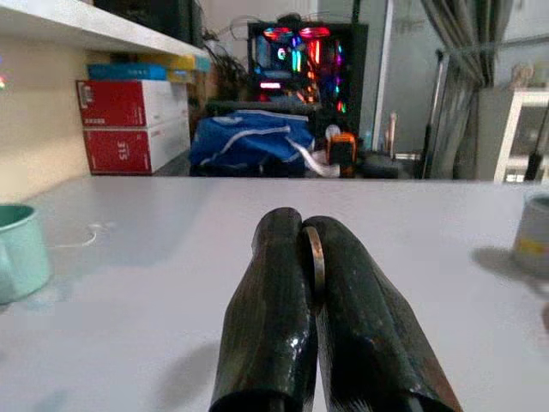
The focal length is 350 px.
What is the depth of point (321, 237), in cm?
8.0
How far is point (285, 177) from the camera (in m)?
0.86
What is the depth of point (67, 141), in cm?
74.0
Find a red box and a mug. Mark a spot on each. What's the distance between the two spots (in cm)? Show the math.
Red box: pixel (140, 103), depth ≈ 77.8 cm
Mug: pixel (530, 251), depth ≈ 39.4 cm
Offset across the image ≈ 65.5 cm
Depth offset = 77.8 - 39.4 = 38.4 cm
Total distance = sqrt(offset across the image^2 + depth offset^2) = sqrt(65.5^2 + 38.4^2) = 75.9 cm
